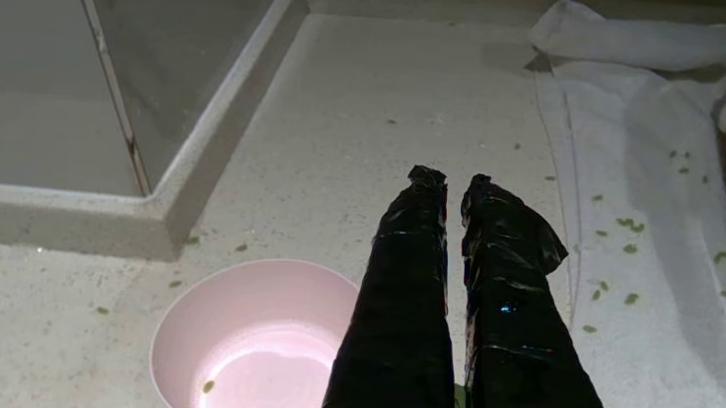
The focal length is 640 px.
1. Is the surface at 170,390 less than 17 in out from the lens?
Yep
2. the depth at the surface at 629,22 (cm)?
63.0
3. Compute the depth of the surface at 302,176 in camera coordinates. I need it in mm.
514
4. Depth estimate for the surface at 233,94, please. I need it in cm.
53.6
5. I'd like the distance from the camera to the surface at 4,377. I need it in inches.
14.7
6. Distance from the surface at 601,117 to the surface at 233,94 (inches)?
12.3
